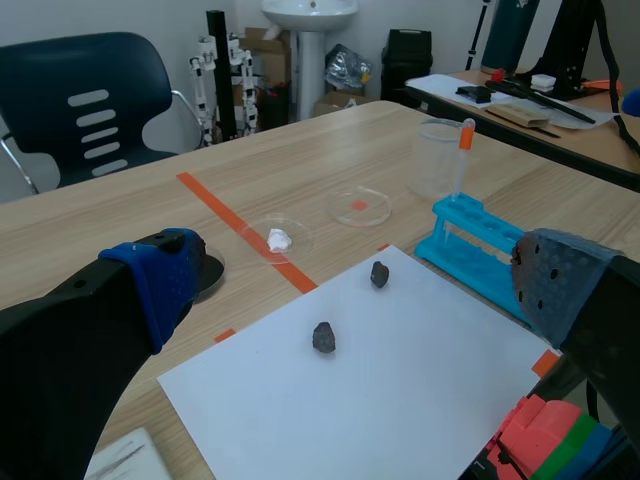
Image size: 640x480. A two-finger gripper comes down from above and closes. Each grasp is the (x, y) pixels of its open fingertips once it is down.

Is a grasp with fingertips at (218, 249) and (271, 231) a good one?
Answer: No

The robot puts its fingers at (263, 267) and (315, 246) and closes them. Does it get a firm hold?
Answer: No

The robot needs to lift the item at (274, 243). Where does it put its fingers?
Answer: [[261, 249], [295, 238]]

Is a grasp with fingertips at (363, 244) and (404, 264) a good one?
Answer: No

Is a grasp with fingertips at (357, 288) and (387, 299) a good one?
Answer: No

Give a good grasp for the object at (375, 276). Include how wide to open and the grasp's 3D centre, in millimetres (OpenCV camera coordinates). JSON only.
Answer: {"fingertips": [[361, 276], [397, 282]], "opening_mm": 39, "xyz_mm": [61, 36, 434]}

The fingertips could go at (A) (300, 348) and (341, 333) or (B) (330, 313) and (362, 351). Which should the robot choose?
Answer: A

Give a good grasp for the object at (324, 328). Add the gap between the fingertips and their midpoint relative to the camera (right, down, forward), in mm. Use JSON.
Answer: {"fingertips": [[301, 348], [341, 335]], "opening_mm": 39, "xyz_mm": [-1, 88, 364]}

